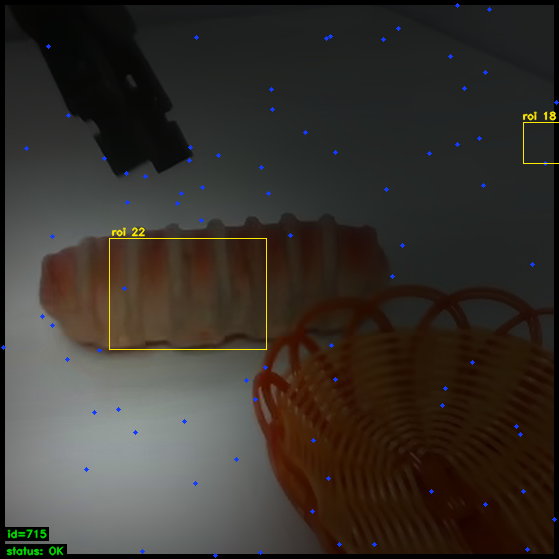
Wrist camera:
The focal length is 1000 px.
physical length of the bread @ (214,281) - 14.4 cm.
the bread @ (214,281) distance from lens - 40.3 cm.
